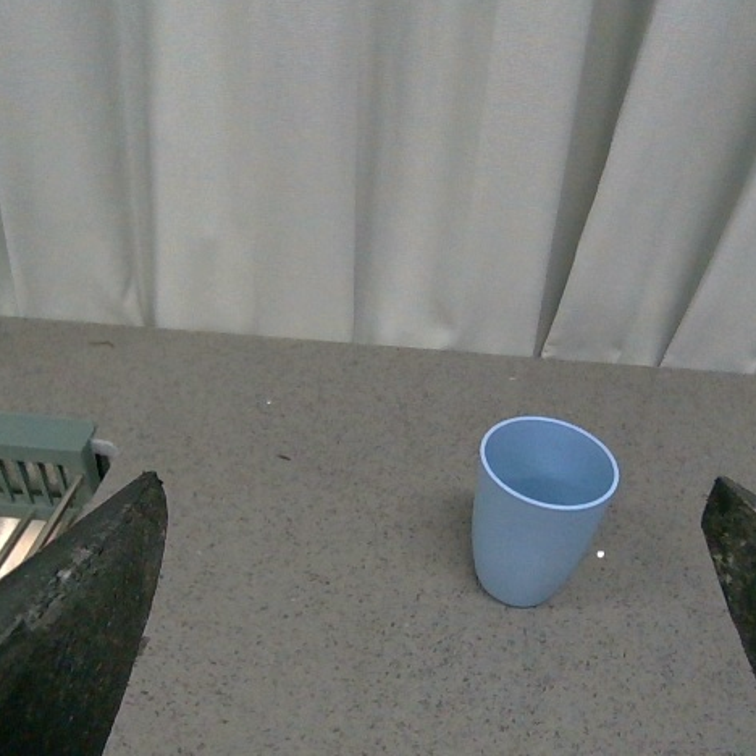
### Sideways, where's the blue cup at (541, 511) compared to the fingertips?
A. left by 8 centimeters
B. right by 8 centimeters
B.

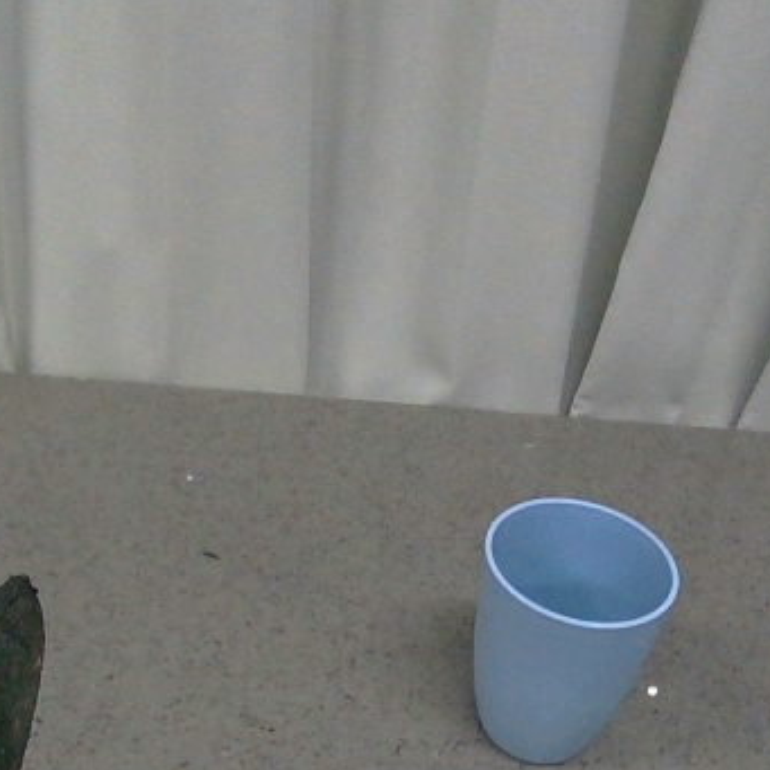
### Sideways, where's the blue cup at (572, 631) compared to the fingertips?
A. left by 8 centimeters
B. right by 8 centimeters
B.

